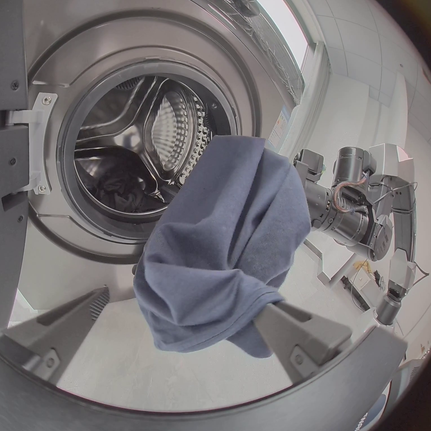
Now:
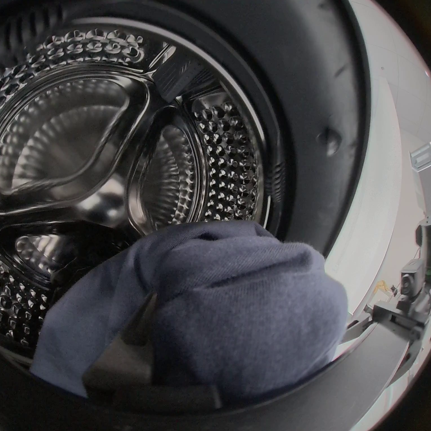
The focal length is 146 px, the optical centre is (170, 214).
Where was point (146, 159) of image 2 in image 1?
[154, 113]
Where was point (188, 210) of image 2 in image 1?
[182, 148]
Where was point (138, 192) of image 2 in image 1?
[150, 132]
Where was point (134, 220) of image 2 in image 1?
[147, 149]
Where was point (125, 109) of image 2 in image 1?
[142, 82]
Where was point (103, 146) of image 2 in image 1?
[130, 105]
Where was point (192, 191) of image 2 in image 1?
[185, 134]
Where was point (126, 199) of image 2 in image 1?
[143, 135]
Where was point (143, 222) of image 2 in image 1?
[153, 150]
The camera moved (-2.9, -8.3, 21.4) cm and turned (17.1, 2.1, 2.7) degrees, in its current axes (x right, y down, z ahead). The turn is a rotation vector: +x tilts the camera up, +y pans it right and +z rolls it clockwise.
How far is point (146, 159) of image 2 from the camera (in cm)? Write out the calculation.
Match in image 1: (154, 113)
Lens distortion: too large to triangulate
Estimated depth ≈ 27.5 cm
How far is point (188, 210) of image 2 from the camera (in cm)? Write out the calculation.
Match in image 1: (182, 148)
Lens distortion: too large to triangulate
Estimated depth ≈ 39.9 cm
